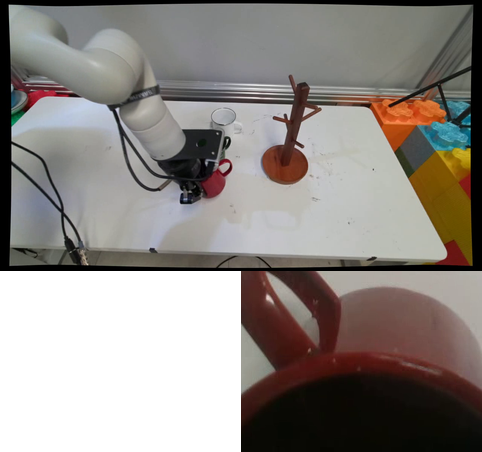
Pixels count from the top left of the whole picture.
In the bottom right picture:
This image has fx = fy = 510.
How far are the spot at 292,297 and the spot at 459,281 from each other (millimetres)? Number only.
90
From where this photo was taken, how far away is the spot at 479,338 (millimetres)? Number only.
275
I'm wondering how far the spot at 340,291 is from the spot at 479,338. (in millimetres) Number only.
81
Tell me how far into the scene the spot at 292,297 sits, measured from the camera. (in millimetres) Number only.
280
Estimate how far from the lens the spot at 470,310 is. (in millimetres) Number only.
273
